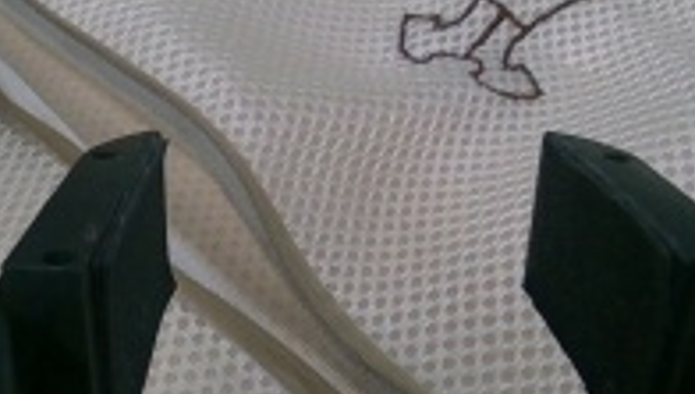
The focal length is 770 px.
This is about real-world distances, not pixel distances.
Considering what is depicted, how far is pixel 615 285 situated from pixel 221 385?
0.315 ft

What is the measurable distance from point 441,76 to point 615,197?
125mm

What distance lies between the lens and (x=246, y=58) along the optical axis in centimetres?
20.2

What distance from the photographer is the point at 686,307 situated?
7.6 centimetres

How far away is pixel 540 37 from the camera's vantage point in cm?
21.8

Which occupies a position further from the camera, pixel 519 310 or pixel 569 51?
pixel 569 51

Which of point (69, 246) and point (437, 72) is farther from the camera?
point (437, 72)

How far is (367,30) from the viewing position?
8.55 inches

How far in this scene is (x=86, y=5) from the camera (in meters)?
0.206

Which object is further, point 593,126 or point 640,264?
point 593,126

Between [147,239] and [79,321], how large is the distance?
1.9 centimetres

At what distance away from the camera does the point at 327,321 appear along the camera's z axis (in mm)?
166

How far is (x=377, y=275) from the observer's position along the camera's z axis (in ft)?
0.577

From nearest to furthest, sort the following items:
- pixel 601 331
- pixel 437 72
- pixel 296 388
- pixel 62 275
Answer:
pixel 62 275 → pixel 601 331 → pixel 296 388 → pixel 437 72

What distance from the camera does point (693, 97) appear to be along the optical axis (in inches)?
8.02

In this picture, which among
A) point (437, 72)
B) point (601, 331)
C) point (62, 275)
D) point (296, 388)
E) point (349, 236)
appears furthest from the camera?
point (437, 72)

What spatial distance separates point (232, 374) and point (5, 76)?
10.6 centimetres

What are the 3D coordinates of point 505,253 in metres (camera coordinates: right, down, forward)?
(0.035, 0.013, 0.179)

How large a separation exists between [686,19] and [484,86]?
0.200 ft

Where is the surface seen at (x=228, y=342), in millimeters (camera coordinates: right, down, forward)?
(-26, 31, 165)

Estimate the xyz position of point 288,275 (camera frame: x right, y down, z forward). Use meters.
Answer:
(-0.013, 0.017, 0.171)

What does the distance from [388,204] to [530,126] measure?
0.045 meters

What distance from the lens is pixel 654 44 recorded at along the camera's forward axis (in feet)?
0.703
